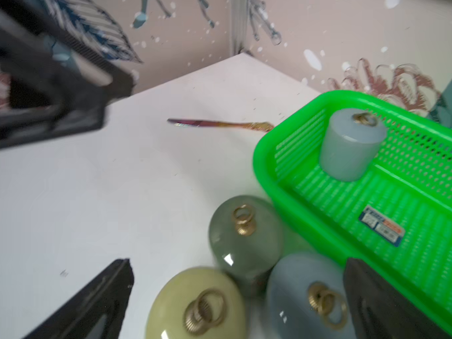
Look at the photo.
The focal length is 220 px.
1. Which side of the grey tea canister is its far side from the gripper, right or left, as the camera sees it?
Right
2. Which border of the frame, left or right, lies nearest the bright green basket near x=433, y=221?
Right
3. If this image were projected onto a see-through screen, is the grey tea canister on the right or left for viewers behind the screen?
Left
